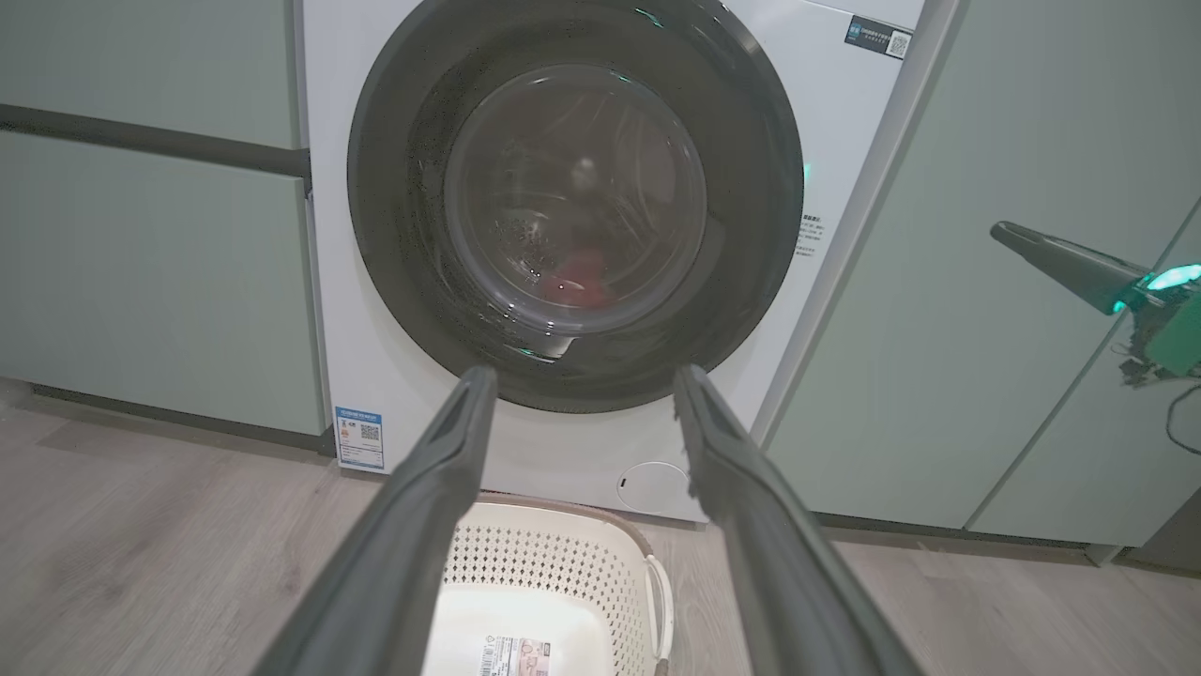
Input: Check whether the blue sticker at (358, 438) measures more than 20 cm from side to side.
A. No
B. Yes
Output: A
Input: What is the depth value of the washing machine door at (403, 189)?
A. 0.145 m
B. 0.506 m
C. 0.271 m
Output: B
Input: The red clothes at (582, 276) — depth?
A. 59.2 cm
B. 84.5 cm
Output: A
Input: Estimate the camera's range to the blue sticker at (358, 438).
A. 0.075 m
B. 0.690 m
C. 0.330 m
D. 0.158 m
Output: B
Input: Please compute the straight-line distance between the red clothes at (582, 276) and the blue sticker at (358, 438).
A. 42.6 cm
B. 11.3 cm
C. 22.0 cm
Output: A
